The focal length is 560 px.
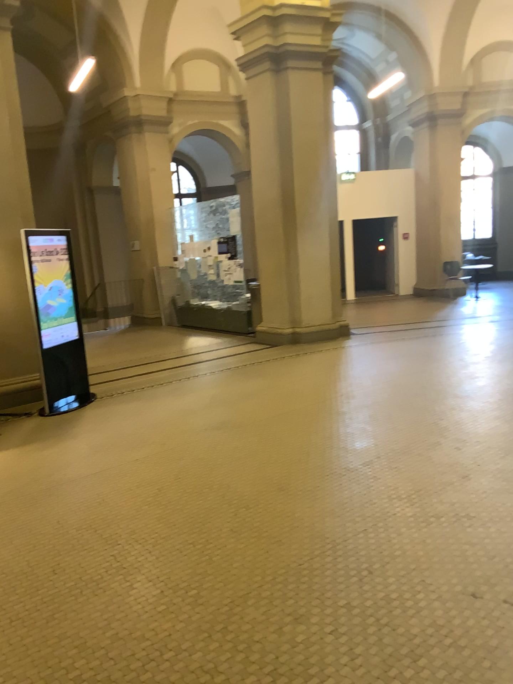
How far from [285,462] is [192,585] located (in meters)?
1.50

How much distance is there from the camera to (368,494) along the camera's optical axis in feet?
11.0

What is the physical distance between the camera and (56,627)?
2.36 meters

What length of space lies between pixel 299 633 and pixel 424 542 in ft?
2.95

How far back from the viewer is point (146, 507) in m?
3.40

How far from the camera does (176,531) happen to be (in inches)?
121

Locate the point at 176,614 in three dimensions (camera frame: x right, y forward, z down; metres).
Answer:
(-0.33, 2.38, 1.18)

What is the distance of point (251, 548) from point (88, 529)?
3.20 ft

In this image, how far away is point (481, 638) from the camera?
2.13m

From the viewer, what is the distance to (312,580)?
256cm

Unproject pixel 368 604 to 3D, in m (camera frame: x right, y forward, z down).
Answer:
(0.48, 2.37, 1.13)

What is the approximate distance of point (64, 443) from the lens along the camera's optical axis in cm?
468

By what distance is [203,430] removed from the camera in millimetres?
4785

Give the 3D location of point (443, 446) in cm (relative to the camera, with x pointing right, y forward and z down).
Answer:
(133, 400, 79)

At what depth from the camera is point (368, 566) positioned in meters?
2.63
